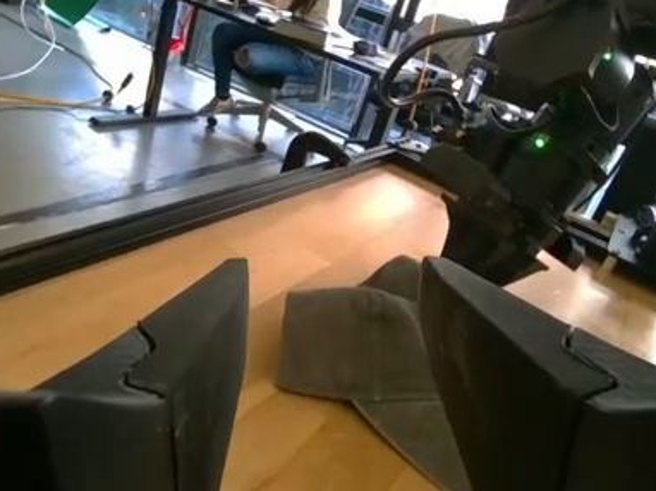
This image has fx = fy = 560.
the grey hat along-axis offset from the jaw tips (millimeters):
207
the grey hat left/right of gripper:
right
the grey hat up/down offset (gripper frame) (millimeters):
175 down
